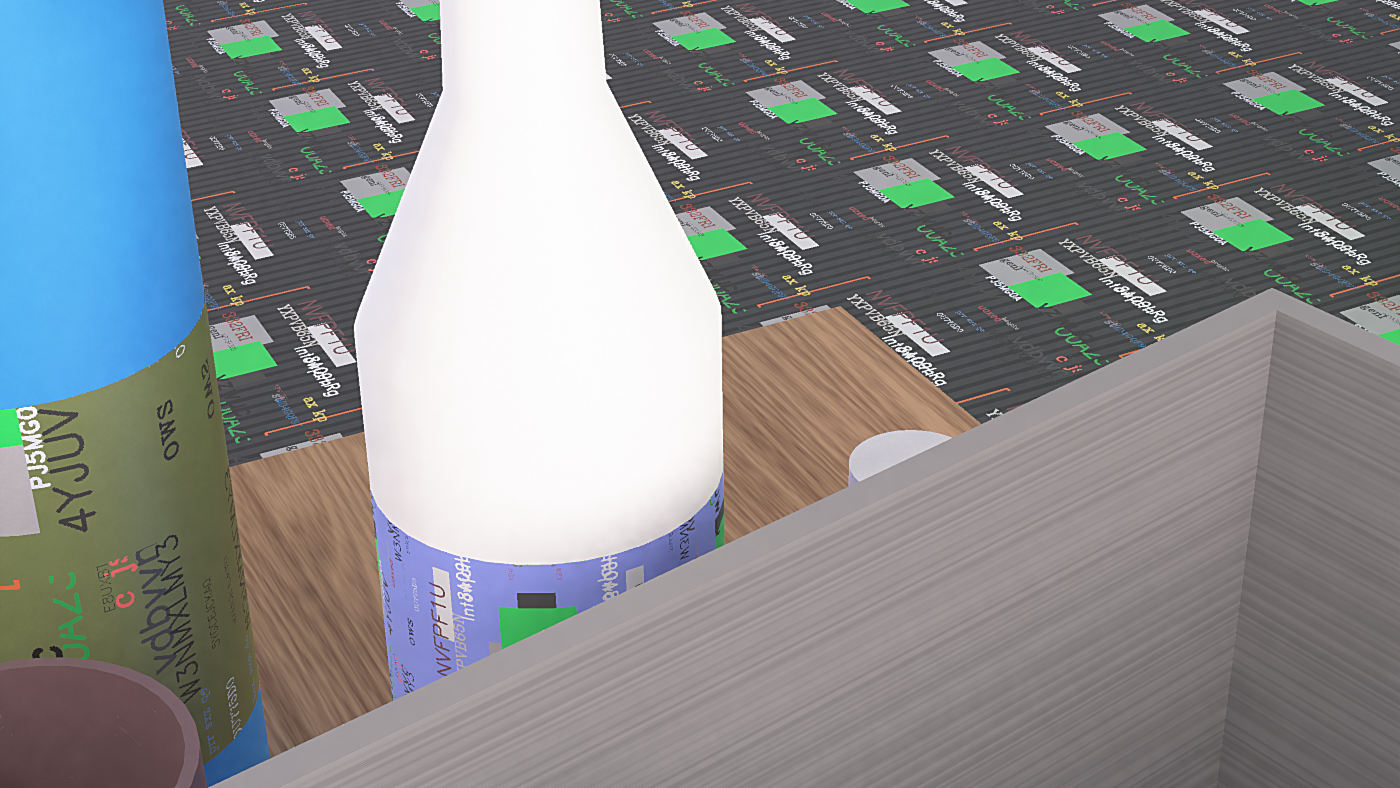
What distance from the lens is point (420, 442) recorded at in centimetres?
45.9

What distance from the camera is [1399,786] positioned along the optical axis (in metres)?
0.529

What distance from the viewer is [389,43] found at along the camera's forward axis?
2.764m

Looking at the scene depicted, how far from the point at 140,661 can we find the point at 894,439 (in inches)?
7.42

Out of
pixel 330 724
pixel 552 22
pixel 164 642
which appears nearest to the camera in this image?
pixel 552 22

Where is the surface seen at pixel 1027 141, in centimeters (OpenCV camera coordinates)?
(35.3, -27.2, 249.4)

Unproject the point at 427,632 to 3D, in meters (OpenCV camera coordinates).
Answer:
(-0.057, 0.050, 0.485)

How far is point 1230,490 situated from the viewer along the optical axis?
0.528 meters

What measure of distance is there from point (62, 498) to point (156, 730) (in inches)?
2.37

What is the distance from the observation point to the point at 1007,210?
235.0 cm

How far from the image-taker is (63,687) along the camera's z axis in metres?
0.510

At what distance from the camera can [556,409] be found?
0.447m

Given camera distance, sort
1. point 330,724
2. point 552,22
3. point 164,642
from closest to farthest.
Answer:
1. point 552,22
2. point 164,642
3. point 330,724

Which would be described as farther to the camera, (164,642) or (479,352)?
(164,642)

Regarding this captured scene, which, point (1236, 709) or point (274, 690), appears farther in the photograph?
point (274, 690)

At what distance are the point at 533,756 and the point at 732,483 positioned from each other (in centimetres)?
35.7

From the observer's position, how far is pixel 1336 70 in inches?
104.22

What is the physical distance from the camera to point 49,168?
1.606ft

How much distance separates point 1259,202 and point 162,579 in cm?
195.0

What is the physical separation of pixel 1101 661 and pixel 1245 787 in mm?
76

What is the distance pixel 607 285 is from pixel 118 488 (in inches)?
5.89

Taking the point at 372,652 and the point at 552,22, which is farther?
the point at 372,652

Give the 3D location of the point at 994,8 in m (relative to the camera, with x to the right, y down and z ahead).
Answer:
(0.360, -0.471, 2.830)
